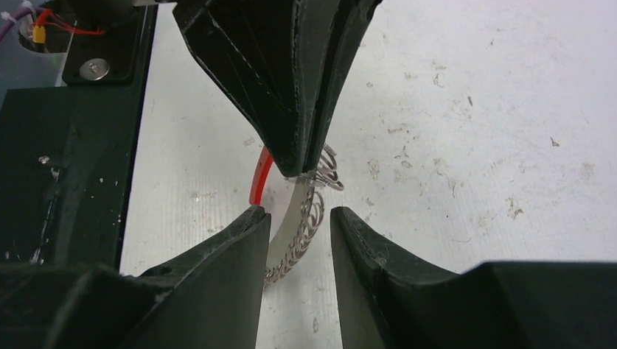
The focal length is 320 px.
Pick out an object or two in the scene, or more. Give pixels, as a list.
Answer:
- coil (310, 220)

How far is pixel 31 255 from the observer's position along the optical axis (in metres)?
0.257

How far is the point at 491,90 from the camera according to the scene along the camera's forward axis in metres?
0.353

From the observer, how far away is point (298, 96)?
123 mm

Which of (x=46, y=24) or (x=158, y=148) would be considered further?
(x=46, y=24)

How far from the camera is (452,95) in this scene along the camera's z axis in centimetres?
34.8

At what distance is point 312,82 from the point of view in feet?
0.396

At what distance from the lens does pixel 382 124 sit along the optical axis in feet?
1.075

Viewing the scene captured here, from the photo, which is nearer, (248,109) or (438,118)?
(248,109)

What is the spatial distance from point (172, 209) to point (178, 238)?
0.091 feet

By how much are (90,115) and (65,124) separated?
0.91 inches

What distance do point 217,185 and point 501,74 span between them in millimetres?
335

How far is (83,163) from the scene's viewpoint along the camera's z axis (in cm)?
29.4

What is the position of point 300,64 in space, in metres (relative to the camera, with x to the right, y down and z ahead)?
(-0.003, -0.038, 0.111)

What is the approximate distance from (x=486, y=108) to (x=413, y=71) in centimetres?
8.7

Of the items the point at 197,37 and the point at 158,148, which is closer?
the point at 197,37

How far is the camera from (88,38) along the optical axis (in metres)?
0.350

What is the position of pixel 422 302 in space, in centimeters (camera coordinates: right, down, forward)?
(1.6, 1.8, 4.6)
